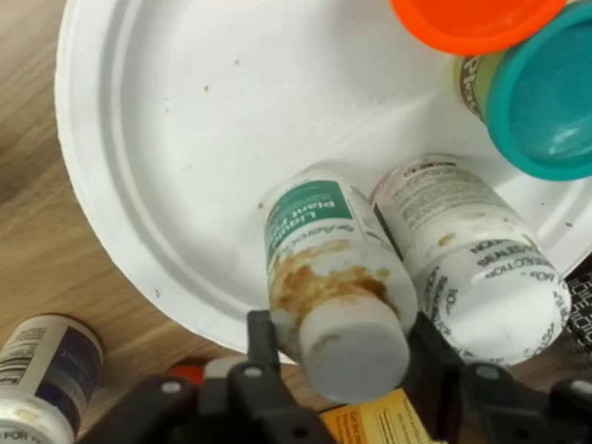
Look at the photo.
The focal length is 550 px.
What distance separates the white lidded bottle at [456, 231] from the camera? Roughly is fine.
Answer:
17 cm.
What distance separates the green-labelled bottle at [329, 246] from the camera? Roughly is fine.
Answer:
16 cm.
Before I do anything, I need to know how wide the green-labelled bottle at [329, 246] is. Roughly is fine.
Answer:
4 cm.
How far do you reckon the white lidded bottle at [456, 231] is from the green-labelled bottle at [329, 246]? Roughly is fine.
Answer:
4 cm.
